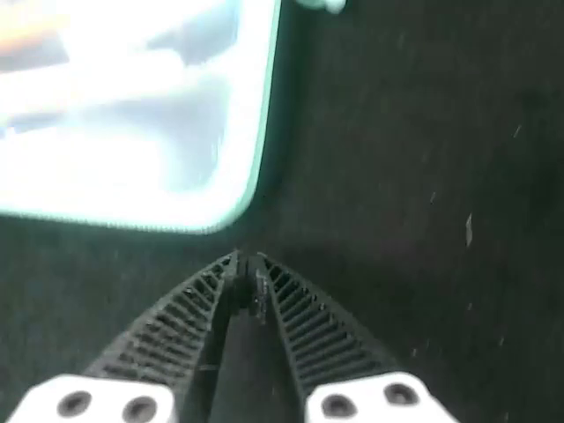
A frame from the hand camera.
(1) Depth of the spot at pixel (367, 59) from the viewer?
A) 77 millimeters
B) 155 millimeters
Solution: B
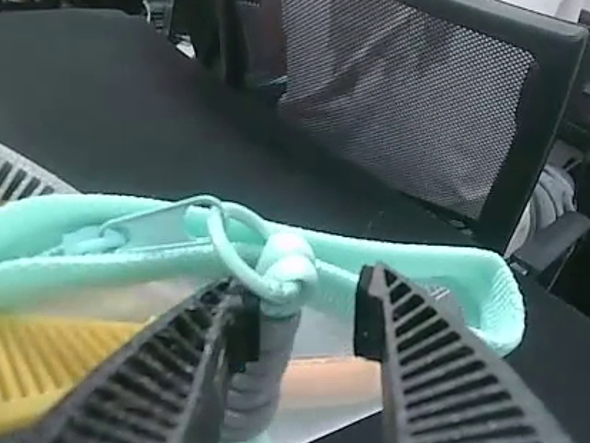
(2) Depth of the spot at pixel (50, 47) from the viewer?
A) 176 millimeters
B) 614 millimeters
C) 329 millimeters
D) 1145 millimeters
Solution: B
